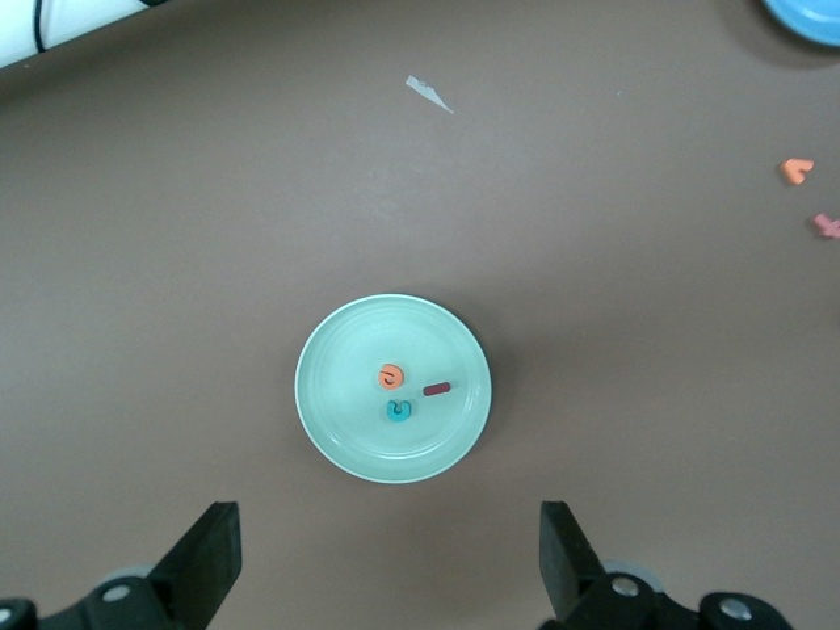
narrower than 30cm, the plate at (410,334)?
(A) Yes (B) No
A
